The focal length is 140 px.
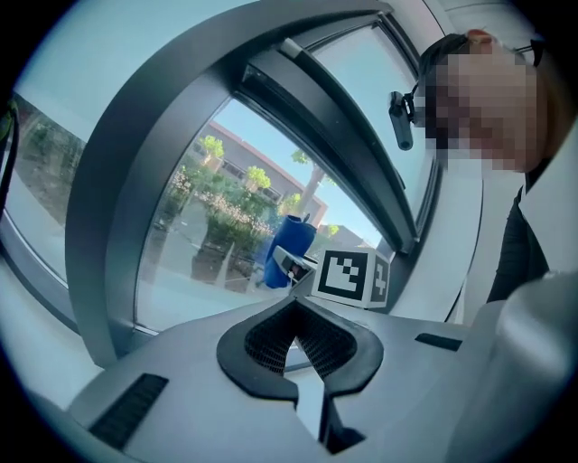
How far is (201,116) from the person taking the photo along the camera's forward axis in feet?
0.495

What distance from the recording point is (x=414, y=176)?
0.505 meters

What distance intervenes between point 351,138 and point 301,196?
174mm

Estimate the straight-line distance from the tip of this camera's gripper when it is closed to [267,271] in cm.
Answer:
17.0

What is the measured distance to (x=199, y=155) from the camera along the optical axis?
20.6 cm

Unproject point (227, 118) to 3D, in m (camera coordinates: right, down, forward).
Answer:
(-0.126, -0.216, 0.205)

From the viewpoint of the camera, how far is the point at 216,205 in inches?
10.07

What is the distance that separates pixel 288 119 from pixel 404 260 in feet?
2.518

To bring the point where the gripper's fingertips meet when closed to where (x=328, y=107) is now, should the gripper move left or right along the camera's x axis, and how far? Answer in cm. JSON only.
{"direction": "right", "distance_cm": 5.5}

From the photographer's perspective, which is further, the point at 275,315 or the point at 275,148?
the point at 275,148

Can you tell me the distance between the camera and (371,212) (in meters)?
0.405

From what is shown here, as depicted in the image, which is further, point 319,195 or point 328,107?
point 319,195

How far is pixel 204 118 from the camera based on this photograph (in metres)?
0.162

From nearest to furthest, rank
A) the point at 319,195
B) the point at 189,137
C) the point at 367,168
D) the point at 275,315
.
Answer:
the point at 275,315 < the point at 189,137 < the point at 367,168 < the point at 319,195

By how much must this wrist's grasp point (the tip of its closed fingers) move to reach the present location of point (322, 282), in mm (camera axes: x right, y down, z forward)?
(27, 8, 43)

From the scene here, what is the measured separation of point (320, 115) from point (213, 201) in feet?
0.832

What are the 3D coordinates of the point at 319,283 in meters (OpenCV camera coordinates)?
(0.031, 0.064, 0.155)

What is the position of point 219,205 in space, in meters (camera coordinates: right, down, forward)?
(-0.151, -0.050, 0.258)

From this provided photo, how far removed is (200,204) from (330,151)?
0.949 ft

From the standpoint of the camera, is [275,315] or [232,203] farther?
[232,203]

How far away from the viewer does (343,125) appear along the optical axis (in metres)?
0.213

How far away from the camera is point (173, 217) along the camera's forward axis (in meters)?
0.217

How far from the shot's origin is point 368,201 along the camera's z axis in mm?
365

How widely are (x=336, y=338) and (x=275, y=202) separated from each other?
29.0cm

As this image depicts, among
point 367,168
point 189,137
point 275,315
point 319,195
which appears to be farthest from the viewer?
point 319,195

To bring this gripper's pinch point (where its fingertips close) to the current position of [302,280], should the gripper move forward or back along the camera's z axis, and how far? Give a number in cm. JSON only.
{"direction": "forward", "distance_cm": 7.6}

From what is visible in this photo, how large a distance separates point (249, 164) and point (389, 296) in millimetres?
803
